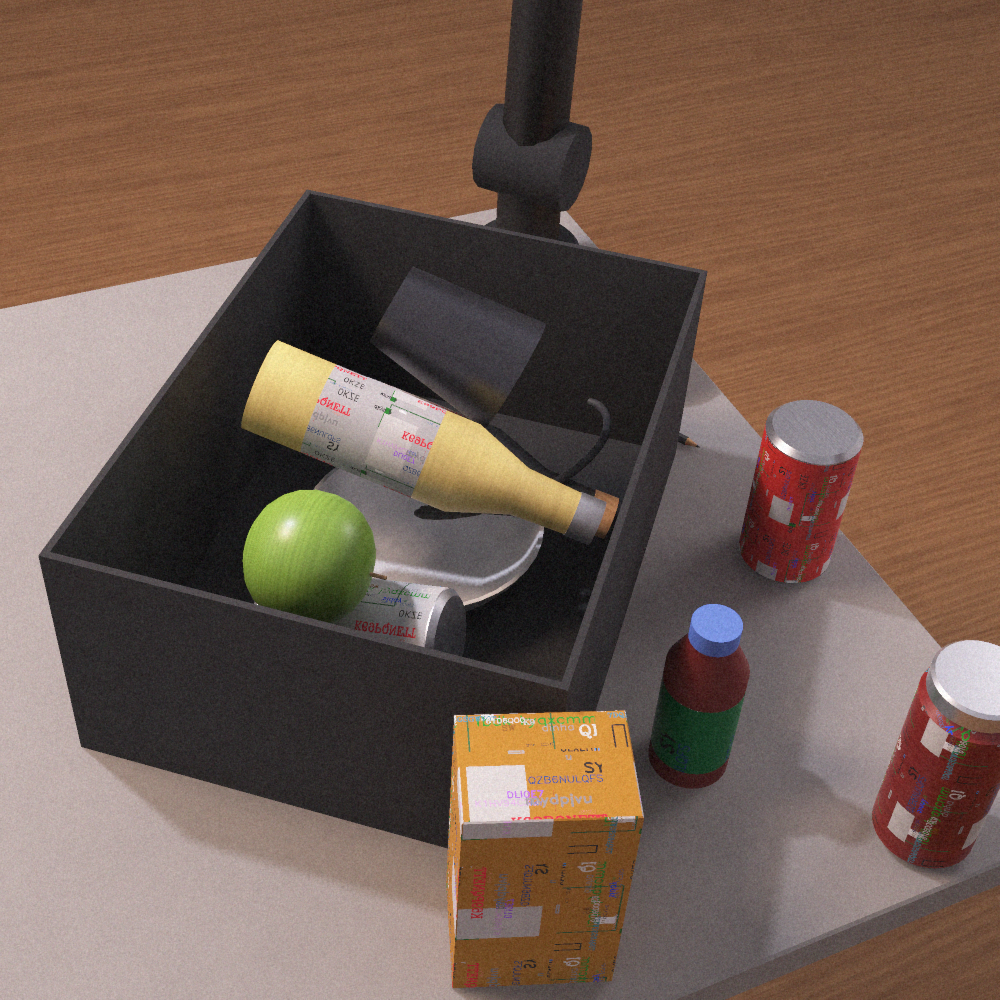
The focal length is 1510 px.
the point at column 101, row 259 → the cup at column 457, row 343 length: 5.7ft.
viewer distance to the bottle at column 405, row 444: 3.1ft.
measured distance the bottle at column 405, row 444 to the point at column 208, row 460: 0.6ft.
